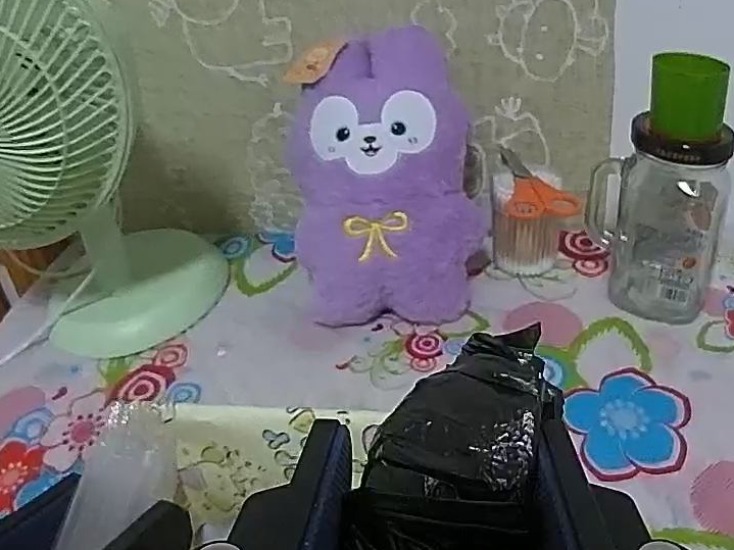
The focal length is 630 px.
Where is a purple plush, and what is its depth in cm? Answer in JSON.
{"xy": [388, 232], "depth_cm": 43.1}
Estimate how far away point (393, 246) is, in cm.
43.3
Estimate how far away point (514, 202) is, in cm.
45.2
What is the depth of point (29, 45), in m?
0.280
